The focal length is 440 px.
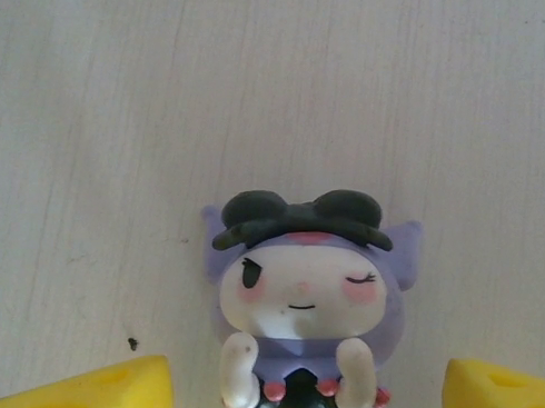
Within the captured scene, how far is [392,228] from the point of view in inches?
3.93

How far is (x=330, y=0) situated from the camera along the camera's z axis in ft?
0.366

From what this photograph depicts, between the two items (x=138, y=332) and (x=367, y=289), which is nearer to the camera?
(x=367, y=289)

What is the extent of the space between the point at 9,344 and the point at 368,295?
8.9 cm

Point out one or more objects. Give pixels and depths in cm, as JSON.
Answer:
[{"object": "purple-and-white figurine", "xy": [303, 305], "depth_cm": 6.8}]

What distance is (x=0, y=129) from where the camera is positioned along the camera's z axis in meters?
0.116

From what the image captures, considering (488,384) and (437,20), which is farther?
(437,20)

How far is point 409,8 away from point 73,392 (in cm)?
11.1

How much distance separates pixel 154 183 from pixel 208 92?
0.026 metres

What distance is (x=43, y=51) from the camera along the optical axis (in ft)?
0.387

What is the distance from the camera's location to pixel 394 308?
73 mm

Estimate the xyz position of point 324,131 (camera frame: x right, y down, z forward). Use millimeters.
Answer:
(13, -18, 107)

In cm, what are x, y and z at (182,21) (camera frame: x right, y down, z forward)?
(-2.3, -4.7, 11.5)

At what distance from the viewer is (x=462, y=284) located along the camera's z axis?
98mm

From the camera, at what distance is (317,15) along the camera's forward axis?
111mm

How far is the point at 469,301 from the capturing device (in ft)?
0.318

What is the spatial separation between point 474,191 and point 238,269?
0.061 m
